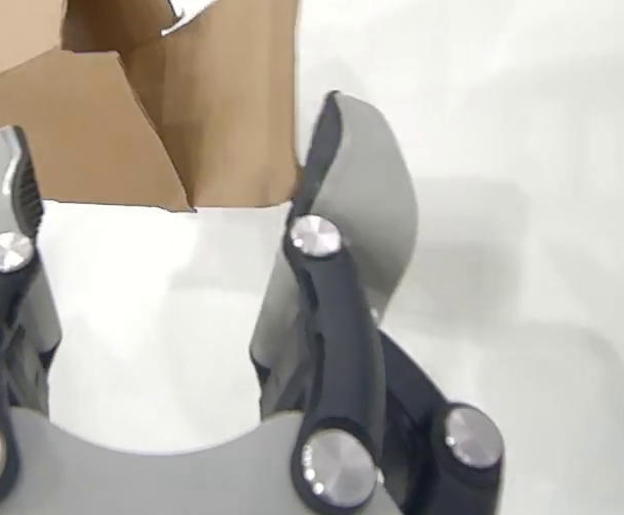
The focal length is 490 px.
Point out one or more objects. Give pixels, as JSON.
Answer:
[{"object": "carton", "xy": [140, 90]}]

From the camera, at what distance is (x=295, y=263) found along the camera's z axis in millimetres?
86

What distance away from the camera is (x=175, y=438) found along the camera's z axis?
32.5 centimetres

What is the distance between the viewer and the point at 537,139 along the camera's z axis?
0.237m

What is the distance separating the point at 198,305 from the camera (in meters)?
0.344

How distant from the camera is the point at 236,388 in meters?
0.305

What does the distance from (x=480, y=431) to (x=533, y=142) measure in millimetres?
189

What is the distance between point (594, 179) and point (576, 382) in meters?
0.078

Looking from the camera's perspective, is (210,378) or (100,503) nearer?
(100,503)

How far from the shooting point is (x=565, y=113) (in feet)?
0.760

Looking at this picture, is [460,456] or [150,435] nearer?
[460,456]

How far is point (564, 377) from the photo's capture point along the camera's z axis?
0.214m

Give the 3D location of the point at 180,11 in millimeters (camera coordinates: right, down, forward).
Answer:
(-130, -254, 459)

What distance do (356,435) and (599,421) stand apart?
16.2cm

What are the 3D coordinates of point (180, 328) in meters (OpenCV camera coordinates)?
(-0.089, 0.050, 0.347)

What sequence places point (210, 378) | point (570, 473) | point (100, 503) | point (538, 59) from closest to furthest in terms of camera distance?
1. point (100, 503)
2. point (570, 473)
3. point (538, 59)
4. point (210, 378)

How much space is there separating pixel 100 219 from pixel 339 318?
1.421 feet

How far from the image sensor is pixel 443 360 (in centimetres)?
24.1
